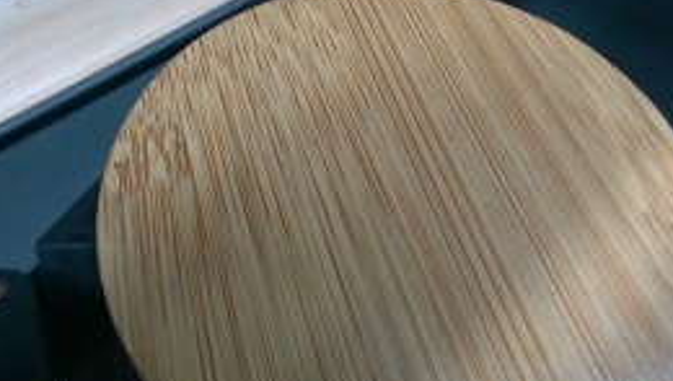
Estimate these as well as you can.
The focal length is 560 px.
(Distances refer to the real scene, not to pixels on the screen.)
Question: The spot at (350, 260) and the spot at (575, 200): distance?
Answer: 3.0 centimetres

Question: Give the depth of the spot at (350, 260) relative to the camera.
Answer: 6.8 centimetres

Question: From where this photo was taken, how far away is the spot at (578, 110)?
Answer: 7.8 centimetres

